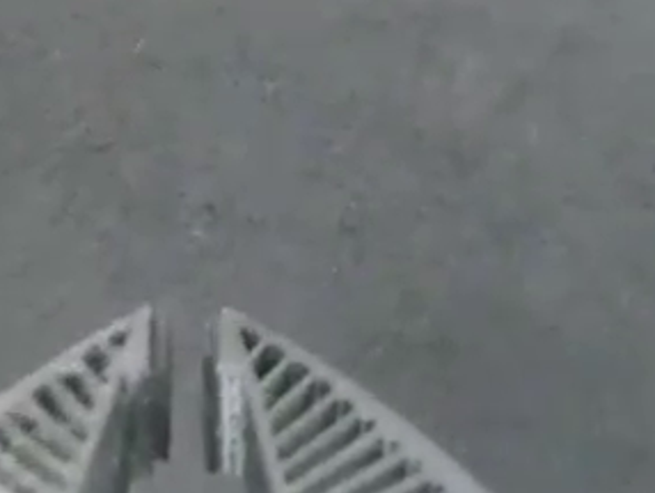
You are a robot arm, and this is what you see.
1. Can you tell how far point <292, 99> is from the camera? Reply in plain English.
Point <292, 99> sits 247 millimeters from the camera.
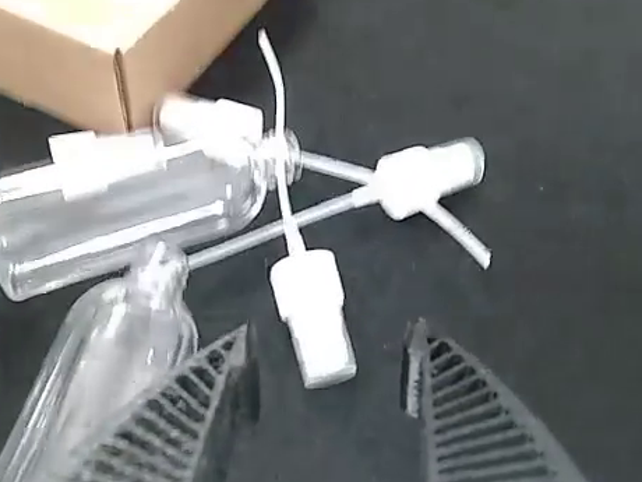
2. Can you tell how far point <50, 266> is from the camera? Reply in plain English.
Point <50, 266> sits 205 millimeters from the camera.
